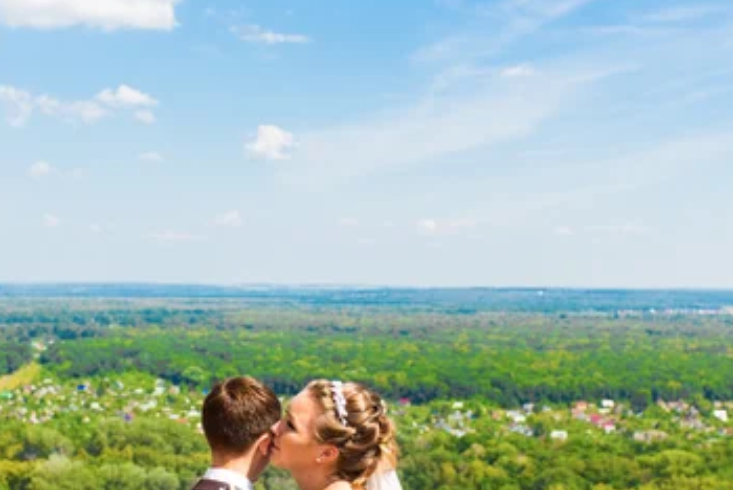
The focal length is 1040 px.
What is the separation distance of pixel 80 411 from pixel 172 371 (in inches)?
495

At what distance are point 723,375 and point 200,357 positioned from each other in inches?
1143

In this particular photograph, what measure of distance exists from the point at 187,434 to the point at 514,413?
644 inches

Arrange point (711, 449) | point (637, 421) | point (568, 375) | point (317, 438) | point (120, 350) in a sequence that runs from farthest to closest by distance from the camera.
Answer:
point (120, 350) → point (568, 375) → point (637, 421) → point (711, 449) → point (317, 438)

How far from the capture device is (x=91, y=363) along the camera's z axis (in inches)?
2378

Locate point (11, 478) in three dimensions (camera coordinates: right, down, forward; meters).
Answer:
(-10.20, 6.71, 28.94)

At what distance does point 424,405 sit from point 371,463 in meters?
46.9

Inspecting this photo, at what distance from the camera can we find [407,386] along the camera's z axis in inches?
2020

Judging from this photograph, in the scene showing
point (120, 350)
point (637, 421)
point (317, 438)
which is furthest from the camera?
point (120, 350)

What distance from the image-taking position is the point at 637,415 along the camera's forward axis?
45.9 m

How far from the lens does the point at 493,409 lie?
155 feet

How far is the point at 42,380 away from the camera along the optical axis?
55463 mm

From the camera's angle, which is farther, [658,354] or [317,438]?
[658,354]

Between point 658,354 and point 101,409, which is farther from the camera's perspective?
point 658,354

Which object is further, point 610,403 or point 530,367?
point 530,367

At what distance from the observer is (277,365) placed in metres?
53.9

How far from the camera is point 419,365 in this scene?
5829 centimetres

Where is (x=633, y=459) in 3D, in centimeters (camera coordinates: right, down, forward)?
(830, 670, 3256)

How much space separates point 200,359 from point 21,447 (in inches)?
1010

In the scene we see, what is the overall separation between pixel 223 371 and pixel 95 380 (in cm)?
723

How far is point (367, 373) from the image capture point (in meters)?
53.9

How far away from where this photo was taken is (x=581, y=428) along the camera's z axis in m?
40.5

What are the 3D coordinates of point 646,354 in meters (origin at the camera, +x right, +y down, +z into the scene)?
(17.74, 7.05, 67.04)
